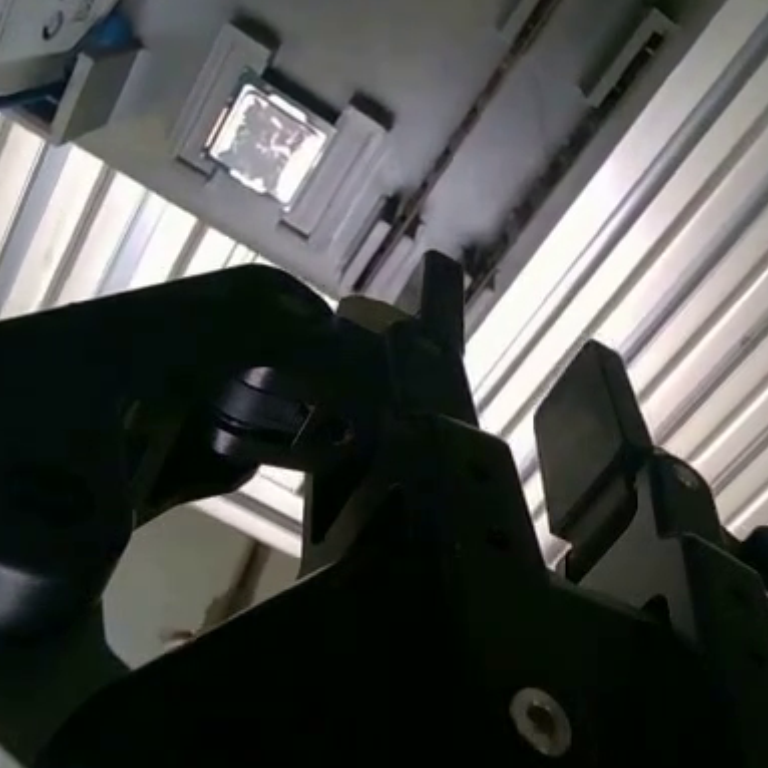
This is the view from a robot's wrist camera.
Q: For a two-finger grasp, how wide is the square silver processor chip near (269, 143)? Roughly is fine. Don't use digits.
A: Four centimetres.
